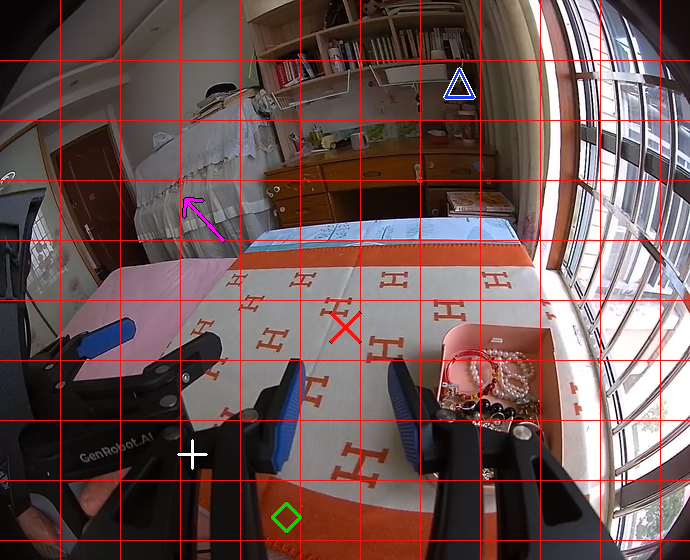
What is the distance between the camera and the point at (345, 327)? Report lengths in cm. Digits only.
38.1
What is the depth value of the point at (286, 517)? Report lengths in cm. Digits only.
18.9
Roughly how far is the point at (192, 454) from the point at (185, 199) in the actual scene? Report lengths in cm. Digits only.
187.9
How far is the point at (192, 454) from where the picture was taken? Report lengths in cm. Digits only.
6.3
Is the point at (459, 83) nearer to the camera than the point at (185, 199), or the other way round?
point at (459, 83)
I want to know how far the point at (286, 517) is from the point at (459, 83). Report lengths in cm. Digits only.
178.7
